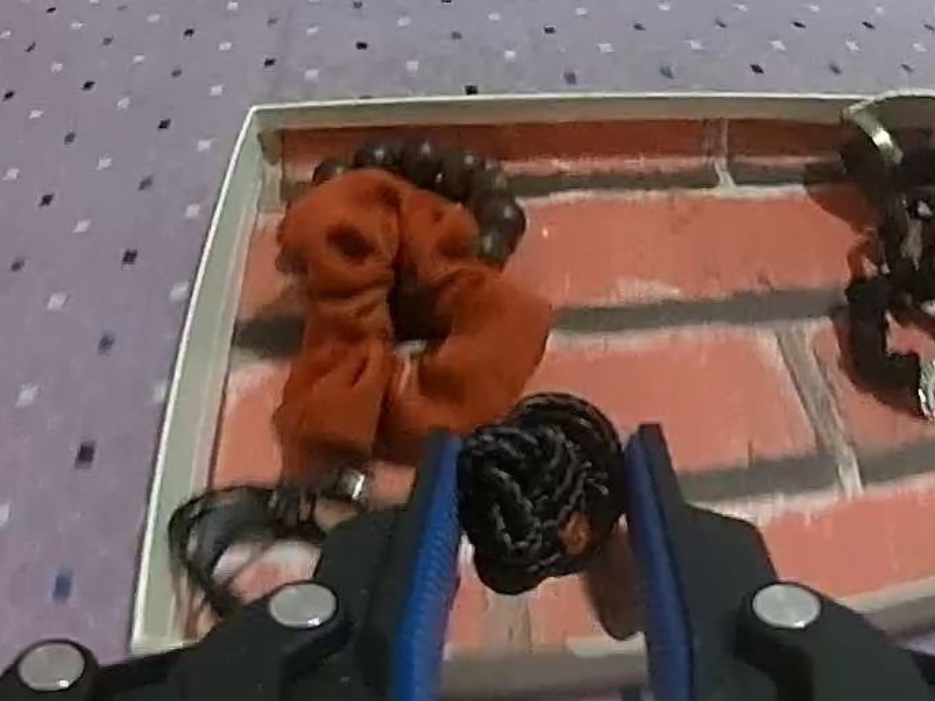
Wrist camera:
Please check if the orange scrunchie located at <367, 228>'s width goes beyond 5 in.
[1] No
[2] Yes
1
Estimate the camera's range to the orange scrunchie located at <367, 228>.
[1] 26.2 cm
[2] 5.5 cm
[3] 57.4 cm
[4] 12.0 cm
1
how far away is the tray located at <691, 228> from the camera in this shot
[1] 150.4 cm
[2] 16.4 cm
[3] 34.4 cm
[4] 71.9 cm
3
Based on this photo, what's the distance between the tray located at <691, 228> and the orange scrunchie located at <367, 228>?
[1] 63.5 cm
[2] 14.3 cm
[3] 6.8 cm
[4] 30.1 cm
2
